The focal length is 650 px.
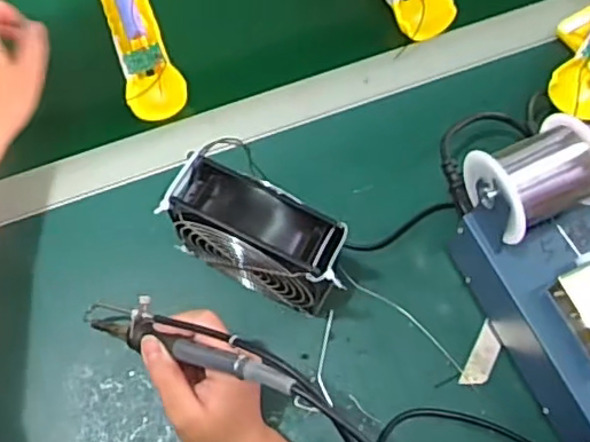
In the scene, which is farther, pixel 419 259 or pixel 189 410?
pixel 419 259

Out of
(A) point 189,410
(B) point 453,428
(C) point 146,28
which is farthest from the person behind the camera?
(C) point 146,28

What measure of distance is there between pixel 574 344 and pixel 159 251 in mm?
317

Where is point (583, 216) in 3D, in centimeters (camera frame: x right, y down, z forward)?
(20.3, -0.3, 46.7)

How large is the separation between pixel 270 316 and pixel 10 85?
275 millimetres

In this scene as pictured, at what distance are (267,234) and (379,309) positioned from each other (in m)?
0.132

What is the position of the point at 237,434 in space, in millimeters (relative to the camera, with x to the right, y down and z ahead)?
(-39, 144, 438)

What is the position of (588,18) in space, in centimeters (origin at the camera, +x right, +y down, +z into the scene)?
(25.3, -17.5, 57.3)

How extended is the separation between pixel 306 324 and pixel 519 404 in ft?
0.547

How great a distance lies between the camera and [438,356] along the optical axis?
0.501 meters

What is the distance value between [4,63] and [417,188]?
34.9cm

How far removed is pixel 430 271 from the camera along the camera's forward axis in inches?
20.93

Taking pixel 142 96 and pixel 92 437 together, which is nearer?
pixel 92 437

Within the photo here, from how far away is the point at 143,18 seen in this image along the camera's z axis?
60.5 centimetres

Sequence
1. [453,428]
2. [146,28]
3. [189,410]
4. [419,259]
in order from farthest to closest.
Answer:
1. [146,28]
2. [419,259]
3. [453,428]
4. [189,410]

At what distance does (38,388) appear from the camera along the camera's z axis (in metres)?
0.497

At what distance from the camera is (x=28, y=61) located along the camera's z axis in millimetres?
520

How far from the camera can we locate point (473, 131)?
0.558 meters

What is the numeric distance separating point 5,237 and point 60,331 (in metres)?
0.094

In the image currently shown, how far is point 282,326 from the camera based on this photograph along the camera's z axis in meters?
0.519

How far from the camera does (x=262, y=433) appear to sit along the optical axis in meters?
0.450

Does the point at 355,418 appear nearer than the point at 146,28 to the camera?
Yes

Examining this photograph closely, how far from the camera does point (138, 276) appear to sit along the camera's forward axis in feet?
1.736
